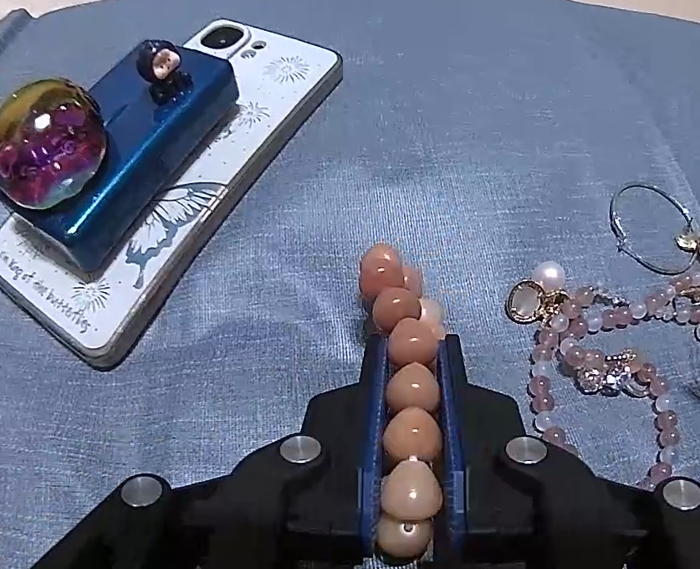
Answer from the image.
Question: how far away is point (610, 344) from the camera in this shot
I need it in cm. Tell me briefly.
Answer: The estimated depth of point (610, 344) from the camera is 15.2 cm.

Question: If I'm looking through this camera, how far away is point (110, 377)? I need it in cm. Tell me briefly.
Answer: In this image, the depth of point (110, 377) is roughly 14.6 cm.

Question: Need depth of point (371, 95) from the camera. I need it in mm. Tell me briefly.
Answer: Point (371, 95) has a depth from the camera of 211 mm.

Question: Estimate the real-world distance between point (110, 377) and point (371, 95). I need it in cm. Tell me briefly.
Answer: distance from point (110, 377) to point (371, 95) is roughly 15.2 cm

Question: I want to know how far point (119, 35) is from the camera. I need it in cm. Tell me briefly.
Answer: Along the camera's viewing axis, point (119, 35) is 22.8 cm out.

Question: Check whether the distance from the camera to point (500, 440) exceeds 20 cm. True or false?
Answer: false

